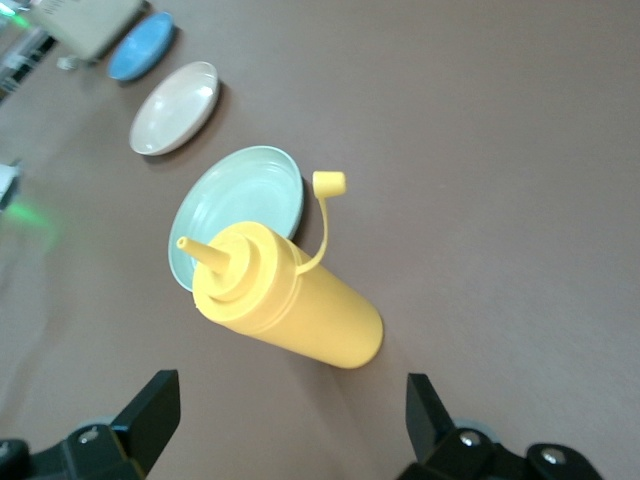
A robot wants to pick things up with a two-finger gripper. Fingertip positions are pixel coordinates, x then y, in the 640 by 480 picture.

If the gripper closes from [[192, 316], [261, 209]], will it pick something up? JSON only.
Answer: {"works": true}

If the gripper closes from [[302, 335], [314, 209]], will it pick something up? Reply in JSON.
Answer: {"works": false, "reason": "slips"}

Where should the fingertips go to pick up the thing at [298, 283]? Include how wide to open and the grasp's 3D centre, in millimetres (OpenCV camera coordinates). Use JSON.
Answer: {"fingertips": [[195, 323], [257, 205]], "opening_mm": 72, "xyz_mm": [-52, 11, 210]}

